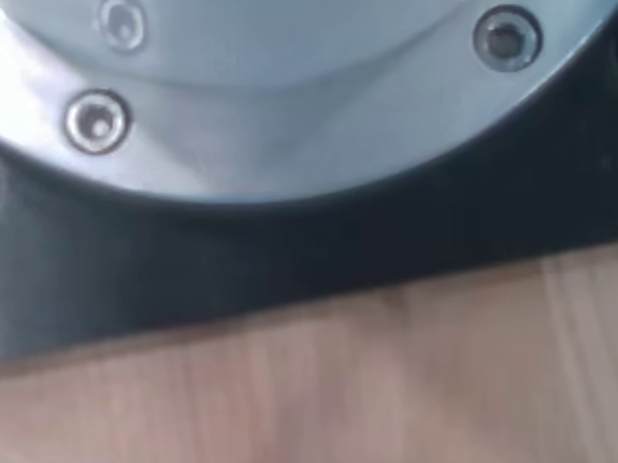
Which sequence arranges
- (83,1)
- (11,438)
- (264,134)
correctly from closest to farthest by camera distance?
(83,1), (264,134), (11,438)

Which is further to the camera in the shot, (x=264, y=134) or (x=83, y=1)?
(x=264, y=134)

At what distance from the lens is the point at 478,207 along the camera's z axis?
0.539 ft

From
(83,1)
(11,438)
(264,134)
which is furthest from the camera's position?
(11,438)

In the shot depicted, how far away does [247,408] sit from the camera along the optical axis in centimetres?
17.6

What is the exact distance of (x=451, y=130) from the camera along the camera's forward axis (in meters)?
0.16

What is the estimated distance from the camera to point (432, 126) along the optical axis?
16.0 centimetres

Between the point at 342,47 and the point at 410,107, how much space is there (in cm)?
3.0

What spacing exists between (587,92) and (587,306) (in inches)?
1.16

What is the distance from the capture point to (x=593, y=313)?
0.18 metres

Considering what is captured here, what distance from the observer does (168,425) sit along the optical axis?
17.6 centimetres

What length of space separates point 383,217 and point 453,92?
0.73 inches

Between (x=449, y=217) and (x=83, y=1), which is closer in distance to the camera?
(x=83, y=1)

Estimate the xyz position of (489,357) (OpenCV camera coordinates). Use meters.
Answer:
(0.025, 0.017, 0.177)

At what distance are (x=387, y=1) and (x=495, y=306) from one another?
0.07 m

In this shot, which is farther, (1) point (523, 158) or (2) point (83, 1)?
(1) point (523, 158)

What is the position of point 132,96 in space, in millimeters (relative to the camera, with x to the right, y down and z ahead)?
(-21, -16, 154)

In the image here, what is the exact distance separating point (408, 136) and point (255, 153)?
0.02m

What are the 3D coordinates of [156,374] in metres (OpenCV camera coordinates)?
(-0.021, 0.020, 0.177)

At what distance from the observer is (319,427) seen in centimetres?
17.6

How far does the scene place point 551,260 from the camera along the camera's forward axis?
0.588 feet

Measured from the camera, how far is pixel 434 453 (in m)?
0.17

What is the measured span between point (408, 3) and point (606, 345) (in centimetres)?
7.7
